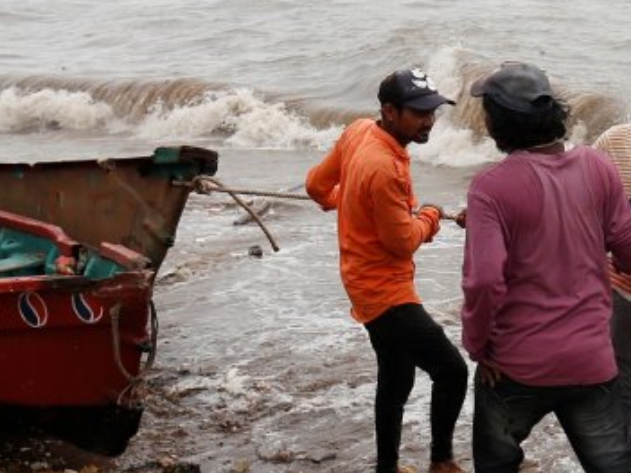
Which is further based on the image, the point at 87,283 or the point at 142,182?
the point at 142,182

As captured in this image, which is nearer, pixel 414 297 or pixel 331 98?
pixel 414 297

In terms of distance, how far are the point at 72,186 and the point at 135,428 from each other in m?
2.34

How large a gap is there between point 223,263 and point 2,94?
11.9 meters

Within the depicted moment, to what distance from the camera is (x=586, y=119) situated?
51.2 ft

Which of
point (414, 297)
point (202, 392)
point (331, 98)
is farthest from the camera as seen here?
point (331, 98)

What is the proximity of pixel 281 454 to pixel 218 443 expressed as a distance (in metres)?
0.39

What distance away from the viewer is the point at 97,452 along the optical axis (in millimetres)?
5997

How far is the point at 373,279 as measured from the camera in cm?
492

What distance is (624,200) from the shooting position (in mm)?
3852

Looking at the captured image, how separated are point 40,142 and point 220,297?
10.1m

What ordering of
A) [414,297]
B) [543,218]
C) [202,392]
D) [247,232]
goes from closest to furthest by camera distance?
[543,218]
[414,297]
[202,392]
[247,232]

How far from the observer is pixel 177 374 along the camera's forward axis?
24.0ft

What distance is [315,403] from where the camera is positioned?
6.65 meters

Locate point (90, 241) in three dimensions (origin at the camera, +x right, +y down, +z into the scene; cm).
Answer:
(-132, 4, 772)

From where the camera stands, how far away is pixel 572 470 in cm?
551

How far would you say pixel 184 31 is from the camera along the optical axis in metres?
27.5

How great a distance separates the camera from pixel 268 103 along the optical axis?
60.6 ft

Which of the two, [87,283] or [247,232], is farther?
[247,232]

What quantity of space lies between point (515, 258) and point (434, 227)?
4.14ft

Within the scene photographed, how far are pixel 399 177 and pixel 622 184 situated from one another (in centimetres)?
94

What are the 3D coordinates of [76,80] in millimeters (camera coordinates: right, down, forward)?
(-3851, -2542, 21279)

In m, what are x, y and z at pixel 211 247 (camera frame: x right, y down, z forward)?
(-0.84, 0.09, 10.43)
